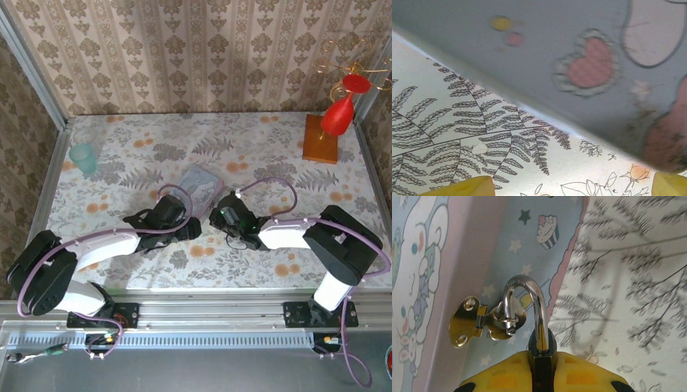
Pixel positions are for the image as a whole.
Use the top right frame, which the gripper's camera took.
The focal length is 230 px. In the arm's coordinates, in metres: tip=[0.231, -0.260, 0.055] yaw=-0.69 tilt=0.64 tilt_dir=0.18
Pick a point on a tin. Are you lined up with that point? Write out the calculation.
Tin: at (555, 40)
Where the gripper would land if lowered straight down: (542, 164)
Gap right in the image ≈ -0.017 m (measured in the arm's xy plane; from this camera angle, the point appears right of the landing spot)
Gap up in the image ≈ 0.053 m
Image right, in the arm's axes = (cos(yaw), sin(yaw)) = (cos(-0.69), sin(-0.69)) = (0.771, -0.637)
Image up, in the arm's axes = (-sin(yaw), cos(yaw)) = (0.637, 0.771)
Move = gap right × image right + gap up × image up = -0.017 × (0.771, -0.637) + 0.053 × (0.637, 0.771) = (0.021, 0.052) m
Target = tip + move = (0.231, -0.260) + (0.021, 0.052) = (0.252, -0.208) m
Length of the move = √(0.021² + 0.052²) = 0.056 m
Lined up (within 0.02 m)? 0.056 ≥ 0.02, so no
